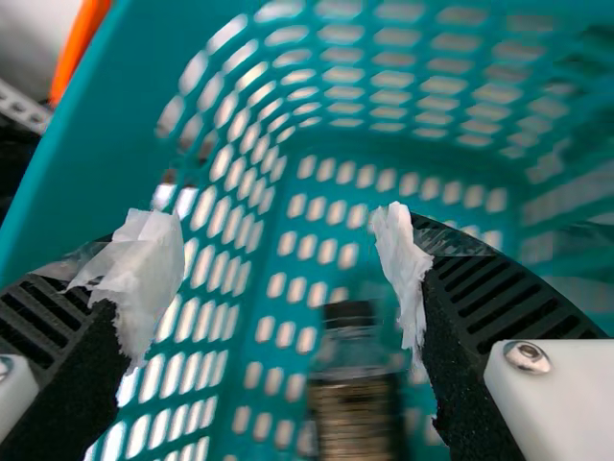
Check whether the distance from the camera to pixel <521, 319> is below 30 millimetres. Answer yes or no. no
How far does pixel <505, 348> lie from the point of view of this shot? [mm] 69 millimetres
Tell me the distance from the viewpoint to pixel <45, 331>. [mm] 81 millimetres
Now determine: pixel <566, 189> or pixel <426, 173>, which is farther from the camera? pixel <426, 173>
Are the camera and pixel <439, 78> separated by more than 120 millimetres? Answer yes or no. yes
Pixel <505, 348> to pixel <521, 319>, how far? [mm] 14 millimetres
